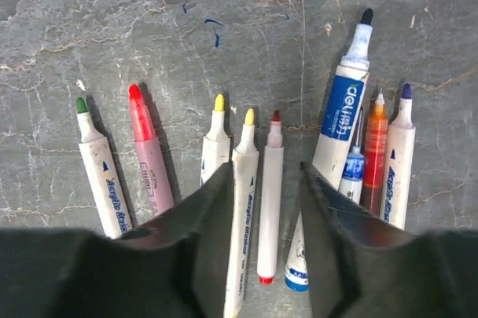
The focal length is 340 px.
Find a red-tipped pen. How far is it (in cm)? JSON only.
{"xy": [271, 184], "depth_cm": 16.6}
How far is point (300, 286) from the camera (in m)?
0.169
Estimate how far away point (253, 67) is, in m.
0.159
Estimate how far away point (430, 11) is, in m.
0.156
